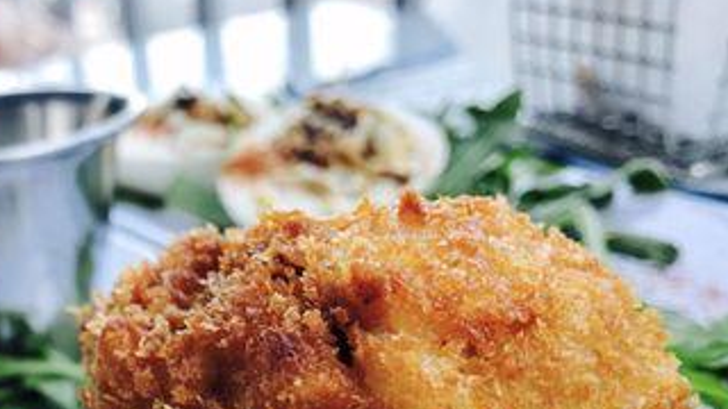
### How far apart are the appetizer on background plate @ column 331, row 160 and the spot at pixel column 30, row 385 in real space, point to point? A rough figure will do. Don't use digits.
nine centimetres

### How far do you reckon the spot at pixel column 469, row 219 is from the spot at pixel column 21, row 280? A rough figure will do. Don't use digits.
eleven centimetres

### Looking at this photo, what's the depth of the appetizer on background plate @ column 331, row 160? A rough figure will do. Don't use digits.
thirty-four centimetres

